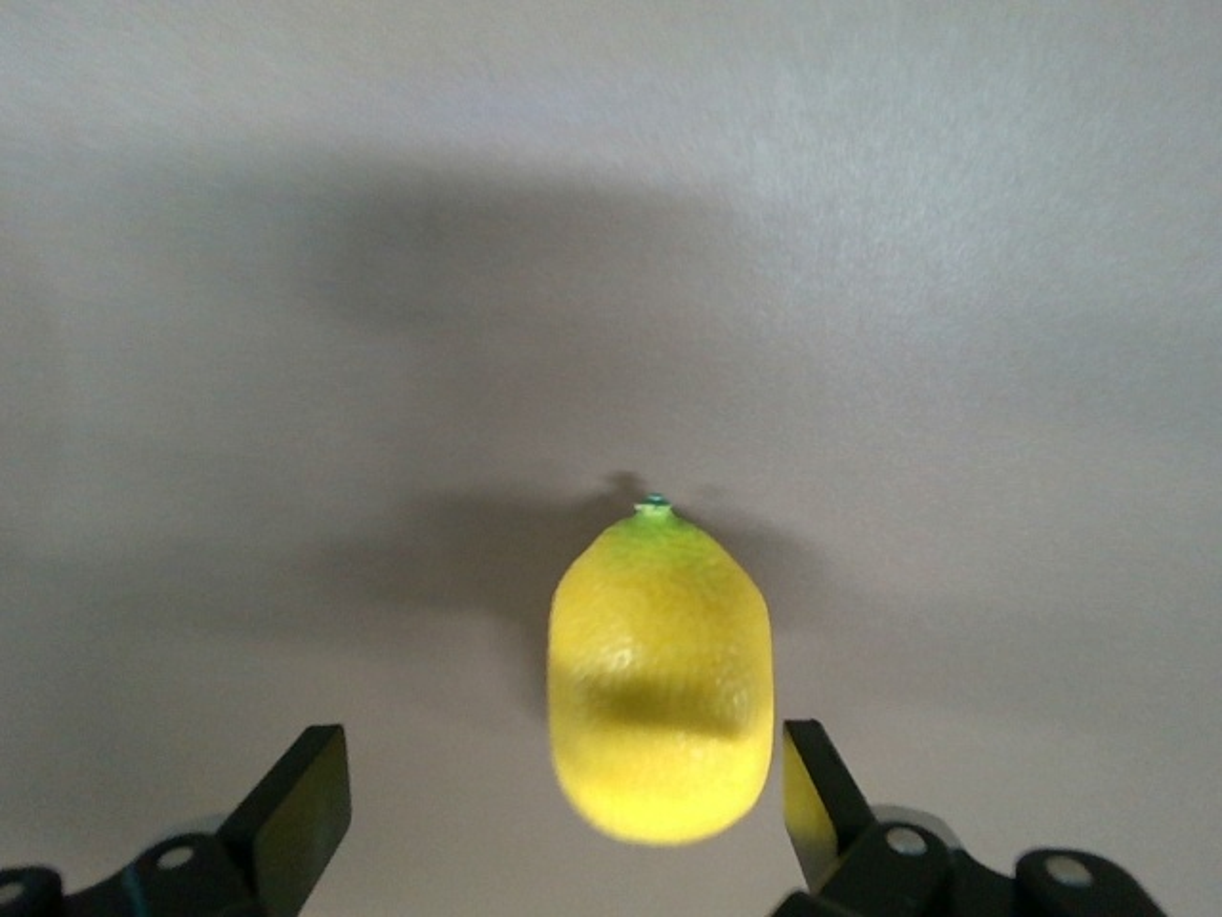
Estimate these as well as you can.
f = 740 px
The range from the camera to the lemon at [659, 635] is 6 in.
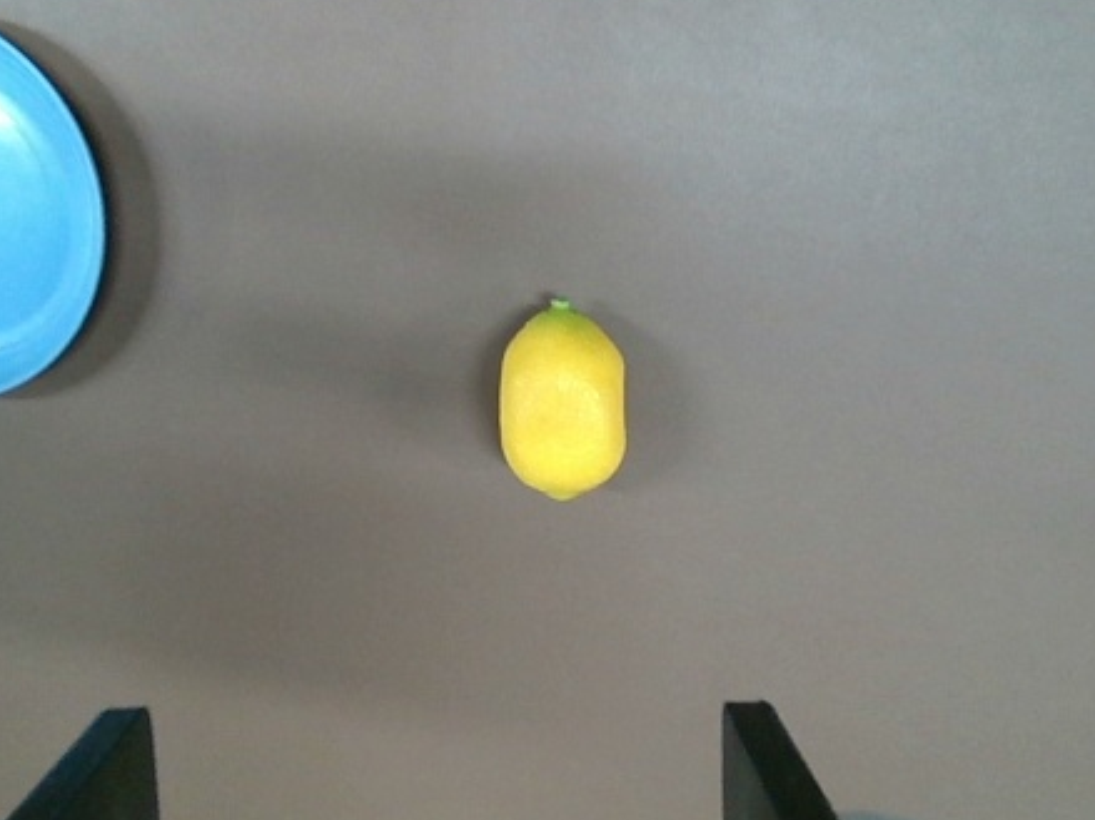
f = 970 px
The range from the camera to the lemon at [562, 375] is 16 in.
